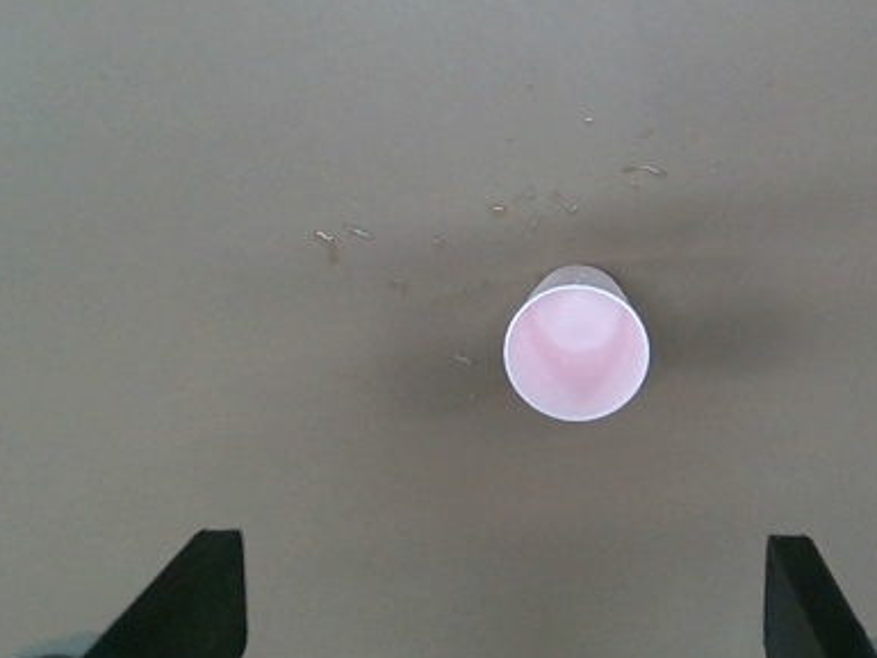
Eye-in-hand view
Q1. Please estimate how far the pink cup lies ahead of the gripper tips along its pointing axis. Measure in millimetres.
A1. About 376mm

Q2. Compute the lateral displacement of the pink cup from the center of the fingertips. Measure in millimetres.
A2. 16mm to the right

